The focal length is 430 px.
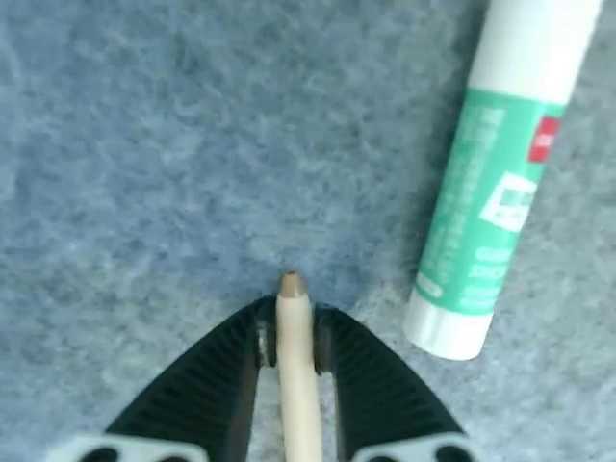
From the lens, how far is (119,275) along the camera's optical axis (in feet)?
0.37

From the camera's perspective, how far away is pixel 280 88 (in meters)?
0.10

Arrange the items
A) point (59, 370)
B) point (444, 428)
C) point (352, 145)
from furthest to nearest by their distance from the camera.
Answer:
point (59, 370) > point (352, 145) > point (444, 428)

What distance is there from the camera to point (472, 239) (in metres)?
0.10

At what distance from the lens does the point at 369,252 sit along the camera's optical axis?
11.3cm

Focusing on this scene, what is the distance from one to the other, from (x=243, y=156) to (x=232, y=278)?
0.03 m

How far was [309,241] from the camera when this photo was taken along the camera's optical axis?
0.11 m

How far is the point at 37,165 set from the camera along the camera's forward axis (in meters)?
0.10

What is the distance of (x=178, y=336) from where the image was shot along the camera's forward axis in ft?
0.40

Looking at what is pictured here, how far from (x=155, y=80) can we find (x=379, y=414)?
8.6cm

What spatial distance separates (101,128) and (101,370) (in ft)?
0.22

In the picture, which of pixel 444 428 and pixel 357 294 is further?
pixel 357 294

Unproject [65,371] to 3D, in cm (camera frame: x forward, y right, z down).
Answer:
(12.4, -7.2, 4.0)

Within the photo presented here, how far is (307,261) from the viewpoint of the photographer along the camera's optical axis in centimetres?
11.3

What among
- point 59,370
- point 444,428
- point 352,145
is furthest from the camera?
point 59,370

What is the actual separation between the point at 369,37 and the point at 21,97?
0.08 m

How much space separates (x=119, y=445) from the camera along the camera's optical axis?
0.07 m

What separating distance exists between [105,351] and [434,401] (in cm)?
9.0

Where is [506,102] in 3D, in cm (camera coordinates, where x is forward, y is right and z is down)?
(9.0, 3.9, -2.7)

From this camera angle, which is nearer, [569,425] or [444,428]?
[444,428]

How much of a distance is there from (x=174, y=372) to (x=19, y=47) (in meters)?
0.08

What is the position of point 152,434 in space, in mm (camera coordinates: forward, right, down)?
(79, -30, 37)

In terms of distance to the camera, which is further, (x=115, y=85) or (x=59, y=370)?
(x=59, y=370)
